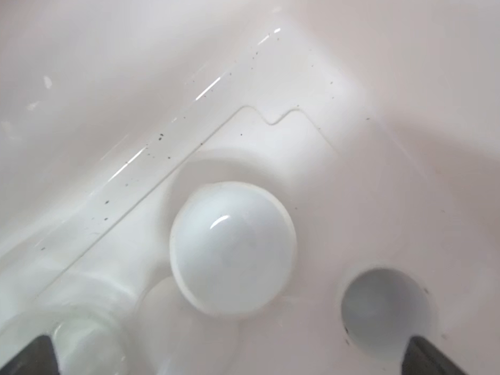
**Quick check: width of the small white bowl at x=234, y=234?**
approximately 73 mm

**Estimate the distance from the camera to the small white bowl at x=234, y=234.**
approximately 207 mm

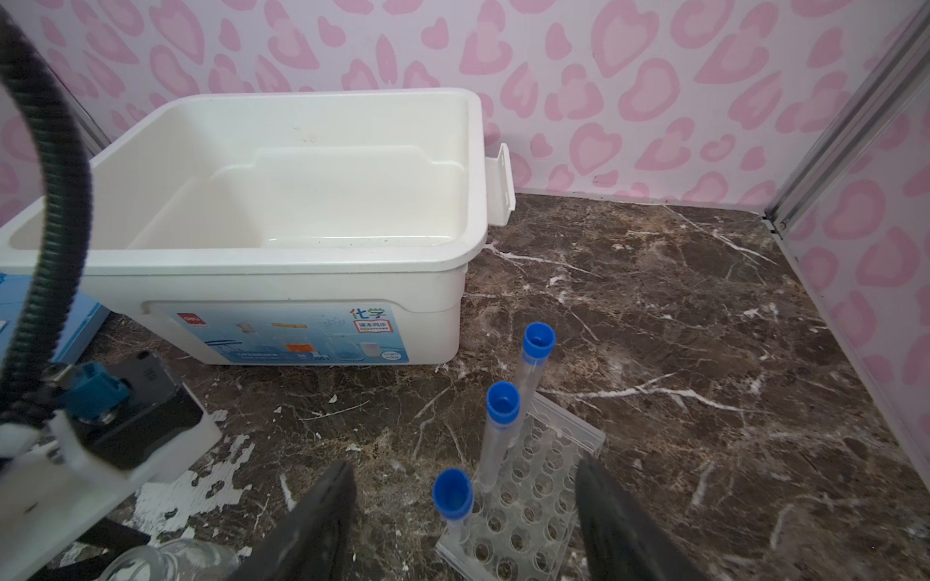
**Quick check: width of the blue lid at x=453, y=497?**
approximately 16 mm

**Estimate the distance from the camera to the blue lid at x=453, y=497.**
approximately 127 mm

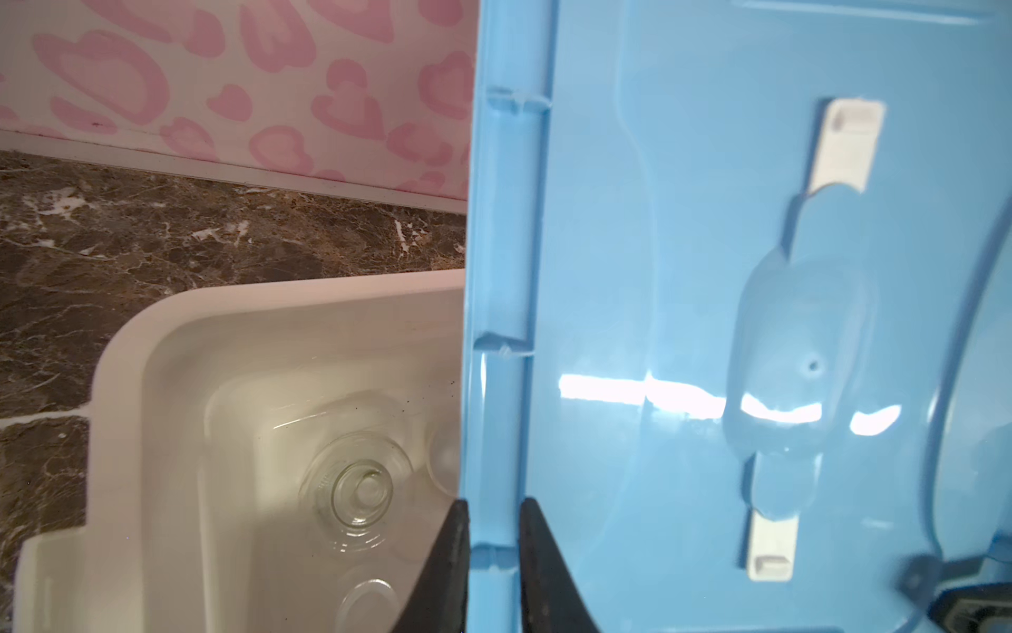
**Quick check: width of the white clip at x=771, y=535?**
approximately 17 mm

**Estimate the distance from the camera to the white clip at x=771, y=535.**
approximately 125 mm

